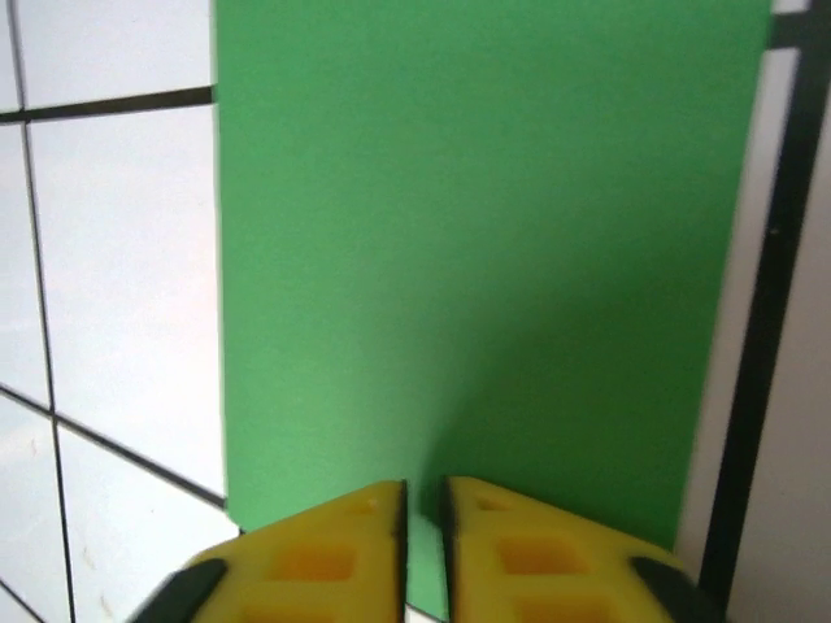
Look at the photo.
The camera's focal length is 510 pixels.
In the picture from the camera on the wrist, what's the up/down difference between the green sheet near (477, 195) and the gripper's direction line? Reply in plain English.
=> About 0.053 m up.
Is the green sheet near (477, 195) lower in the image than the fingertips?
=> No.
